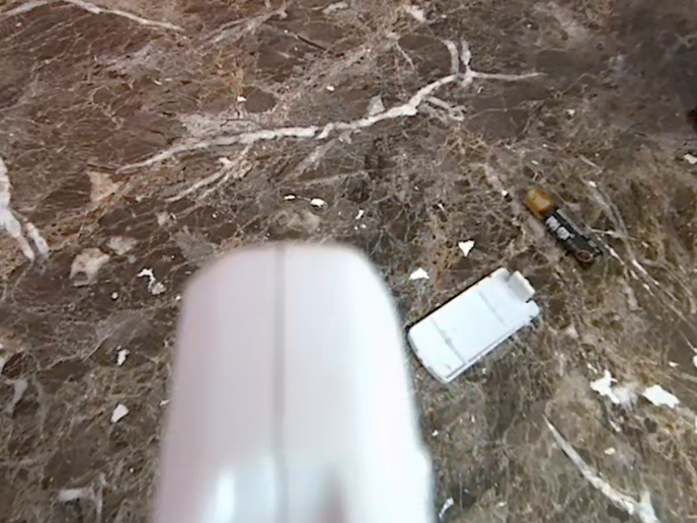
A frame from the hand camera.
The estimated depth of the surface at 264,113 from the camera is 327mm.
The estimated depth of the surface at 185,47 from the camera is 337mm.
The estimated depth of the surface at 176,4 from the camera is 349mm.
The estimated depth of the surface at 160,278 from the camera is 276mm.
